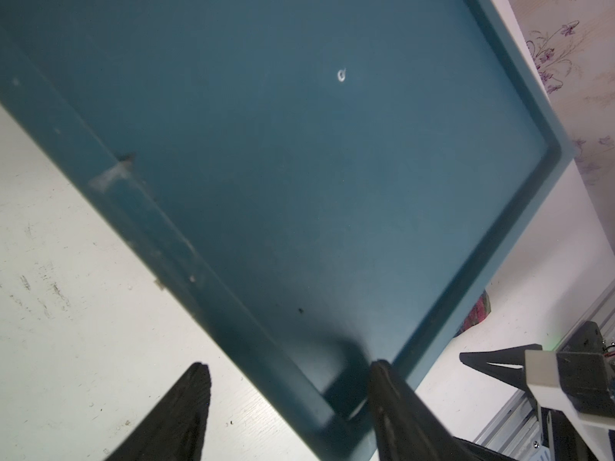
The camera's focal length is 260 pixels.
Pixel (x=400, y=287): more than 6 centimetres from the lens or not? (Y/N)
Y.

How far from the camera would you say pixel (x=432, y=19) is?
14.0 centimetres.

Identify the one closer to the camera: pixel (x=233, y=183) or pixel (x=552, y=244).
Pixel (x=233, y=183).

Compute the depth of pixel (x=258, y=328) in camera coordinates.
8.8 centimetres.

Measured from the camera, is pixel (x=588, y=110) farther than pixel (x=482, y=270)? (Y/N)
Y.

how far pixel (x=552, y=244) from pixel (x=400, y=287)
54.7 centimetres.

